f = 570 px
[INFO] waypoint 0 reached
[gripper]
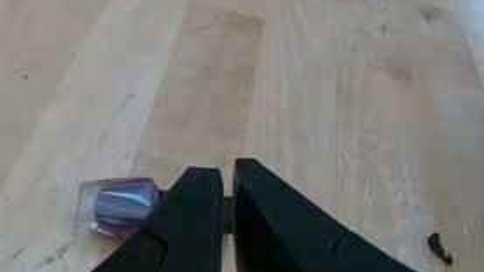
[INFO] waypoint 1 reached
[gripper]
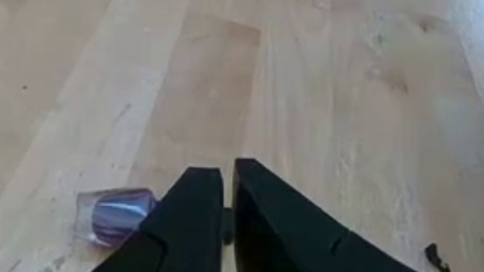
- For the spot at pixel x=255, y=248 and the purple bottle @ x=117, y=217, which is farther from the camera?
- Of the spot at pixel x=255, y=248 and the purple bottle @ x=117, y=217, the one farther from the camera is the purple bottle @ x=117, y=217.
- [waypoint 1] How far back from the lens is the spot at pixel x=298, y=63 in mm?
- From where the picture was taken, the spot at pixel x=298, y=63 is about 345 mm away.
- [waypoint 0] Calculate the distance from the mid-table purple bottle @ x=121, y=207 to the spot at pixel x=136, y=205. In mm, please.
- The vector from the mid-table purple bottle @ x=121, y=207 to the spot at pixel x=136, y=205 has a length of 6 mm.
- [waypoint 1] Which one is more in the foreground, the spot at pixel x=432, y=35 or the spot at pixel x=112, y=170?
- Of the spot at pixel x=432, y=35 and the spot at pixel x=112, y=170, the lower depth value goes to the spot at pixel x=112, y=170.
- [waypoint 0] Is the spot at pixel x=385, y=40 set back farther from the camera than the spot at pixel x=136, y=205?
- Yep.
